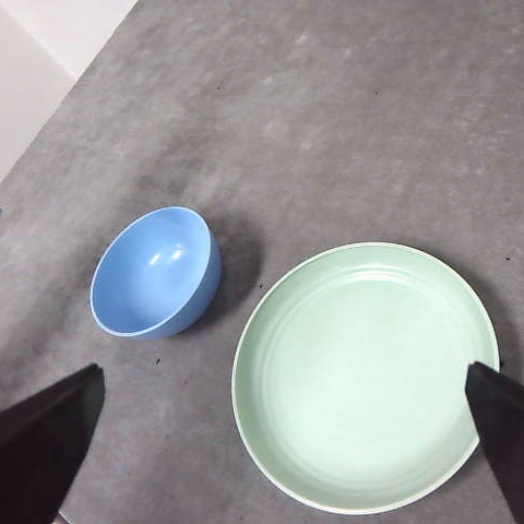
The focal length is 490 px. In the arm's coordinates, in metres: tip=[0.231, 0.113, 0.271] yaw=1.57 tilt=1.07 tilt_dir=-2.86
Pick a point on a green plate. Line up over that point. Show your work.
Green plate: pixel (357, 348)
Where the gripper would land: below the image
Gap right in the image ≈ -0.056 m
Gap up in the image ≈ 0.123 m
Image right, in the arm's axes = (cos(yaw), sin(yaw)) = (cos(1.57), sin(1.57)) = (0.001, 1.000)
Image up, in the arm's axes = (-sin(yaw), cos(yaw)) = (-1.000, 0.001)
Move = gap right · image right + gap up · image up = -0.056 · (0.001, 1.000) + 0.123 · (-1.000, 0.001) = (-0.123, -0.056) m
Target = tip + move = (0.231, 0.113) + (-0.123, -0.056) = (0.108, 0.057) m
Distance to move = √((-0.123)² + (-0.056)²) = 0.135 m
Lined up already (within 0.02 m)? 0.135 ≥ 0.02, so no
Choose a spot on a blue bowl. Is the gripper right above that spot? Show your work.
Blue bowl: pixel (156, 278)
Where the gripper would land: below the image
Gap right in the image ≈ -0.257 m
Gap up in the image ≈ 0.236 m
Image right, in the arm's axes = (cos(yaw), sin(yaw)) = (cos(1.57), sin(1.57)) = (0.001, 1.000)
Image up, in the arm's axes = (-sin(yaw), cos(yaw)) = (-1.000, 0.001)
Move = gap right · image right + gap up · image up = -0.257 · (0.001, 1.000) + 0.236 · (-1.000, 0.001) = (-0.236, -0.257) m
Target = tip + move = (0.231, 0.113) + (-0.236, -0.257) = (-0.005, -0.144) m
Distance to move = √((-0.236)² + (-0.257)²) = 0.349 m
Lined up (within 0.02 m)? 0.349 ≥ 0.02, so no
